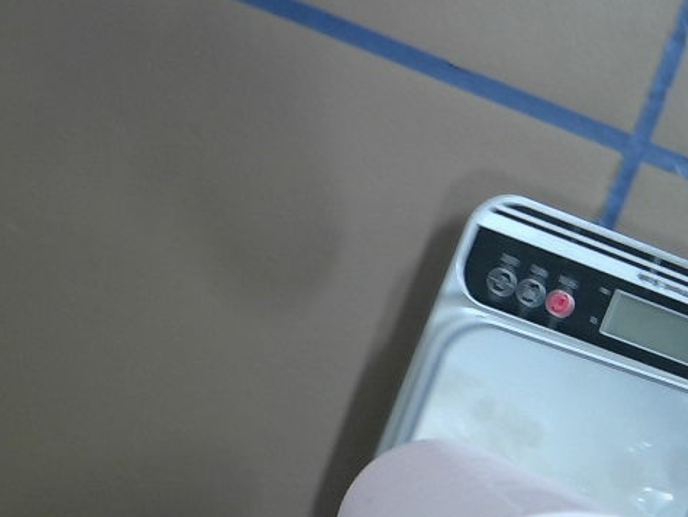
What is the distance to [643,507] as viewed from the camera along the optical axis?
1.046 ft

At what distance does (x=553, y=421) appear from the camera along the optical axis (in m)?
0.308

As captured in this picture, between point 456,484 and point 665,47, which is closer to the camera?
point 456,484

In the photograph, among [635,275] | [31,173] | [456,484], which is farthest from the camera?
[635,275]

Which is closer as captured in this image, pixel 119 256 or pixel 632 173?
pixel 119 256

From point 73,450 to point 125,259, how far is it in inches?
3.72

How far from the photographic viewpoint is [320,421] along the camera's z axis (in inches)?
12.82

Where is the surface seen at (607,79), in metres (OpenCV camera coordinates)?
(0.125, -0.086, 0.332)

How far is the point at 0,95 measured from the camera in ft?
0.963

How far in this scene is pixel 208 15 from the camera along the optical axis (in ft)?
0.995

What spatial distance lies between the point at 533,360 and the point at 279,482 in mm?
133

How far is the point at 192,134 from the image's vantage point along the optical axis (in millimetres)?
307

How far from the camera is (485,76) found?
0.323m

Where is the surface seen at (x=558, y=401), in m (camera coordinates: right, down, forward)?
(0.095, 0.064, 0.307)

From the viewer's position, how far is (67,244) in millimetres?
303

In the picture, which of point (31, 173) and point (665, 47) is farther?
point (665, 47)

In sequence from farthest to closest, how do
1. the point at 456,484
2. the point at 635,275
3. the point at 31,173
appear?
1. the point at 635,275
2. the point at 31,173
3. the point at 456,484

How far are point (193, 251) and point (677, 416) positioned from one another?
23.4 cm

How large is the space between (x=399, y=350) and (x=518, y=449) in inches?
2.70

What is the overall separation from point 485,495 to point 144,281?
0.192 metres

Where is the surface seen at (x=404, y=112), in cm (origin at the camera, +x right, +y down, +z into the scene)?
(2.8, -6.8, 31.9)

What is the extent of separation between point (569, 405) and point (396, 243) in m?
0.106

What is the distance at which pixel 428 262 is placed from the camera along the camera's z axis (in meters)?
0.326
